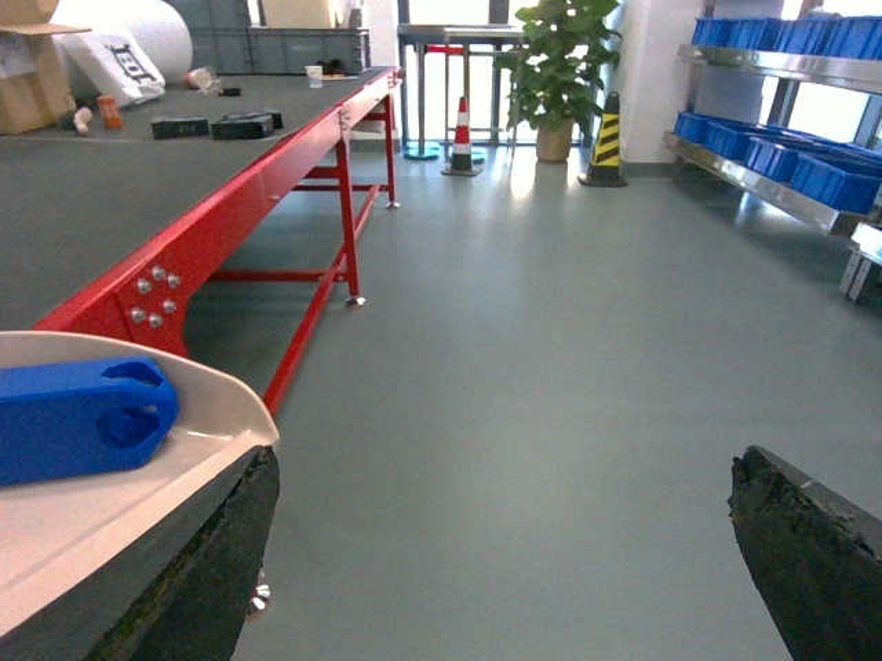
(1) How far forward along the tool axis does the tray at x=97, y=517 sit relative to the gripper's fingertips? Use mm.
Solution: 90
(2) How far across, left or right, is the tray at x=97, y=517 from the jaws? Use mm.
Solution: left by 165
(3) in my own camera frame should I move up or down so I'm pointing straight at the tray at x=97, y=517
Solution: down
